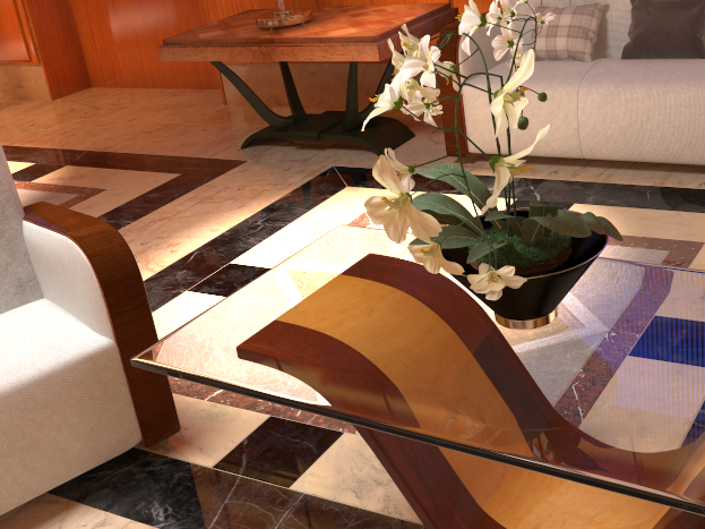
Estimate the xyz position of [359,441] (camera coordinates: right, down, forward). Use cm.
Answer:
(2, 44, 253)

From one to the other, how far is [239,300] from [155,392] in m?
0.48

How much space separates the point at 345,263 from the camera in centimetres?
231

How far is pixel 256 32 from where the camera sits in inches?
183

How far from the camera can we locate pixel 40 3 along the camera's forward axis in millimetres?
6667

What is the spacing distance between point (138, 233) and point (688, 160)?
2213mm

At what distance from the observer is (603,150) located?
3.92 m

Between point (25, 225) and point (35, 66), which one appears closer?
point (25, 225)

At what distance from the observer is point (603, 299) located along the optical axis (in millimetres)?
1953

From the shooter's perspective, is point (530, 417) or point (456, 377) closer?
point (530, 417)

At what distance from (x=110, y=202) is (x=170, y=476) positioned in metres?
2.33

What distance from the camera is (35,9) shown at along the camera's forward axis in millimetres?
6642

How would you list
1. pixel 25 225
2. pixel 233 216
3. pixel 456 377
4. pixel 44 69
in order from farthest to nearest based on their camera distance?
1. pixel 44 69
2. pixel 233 216
3. pixel 25 225
4. pixel 456 377

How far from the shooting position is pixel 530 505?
202cm

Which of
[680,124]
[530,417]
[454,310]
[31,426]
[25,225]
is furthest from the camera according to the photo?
[680,124]

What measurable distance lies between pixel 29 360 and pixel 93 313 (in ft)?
0.59

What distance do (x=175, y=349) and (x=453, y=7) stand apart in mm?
3085

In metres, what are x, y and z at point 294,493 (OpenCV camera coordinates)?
(-0.13, 0.53, 2.37)

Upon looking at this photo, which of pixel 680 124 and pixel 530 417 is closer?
pixel 530 417

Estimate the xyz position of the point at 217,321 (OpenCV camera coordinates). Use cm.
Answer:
(-28, 12, 214)

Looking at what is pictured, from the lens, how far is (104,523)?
2.39m

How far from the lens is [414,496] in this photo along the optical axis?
1.90m

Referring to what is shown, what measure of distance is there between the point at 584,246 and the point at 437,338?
13.2 inches
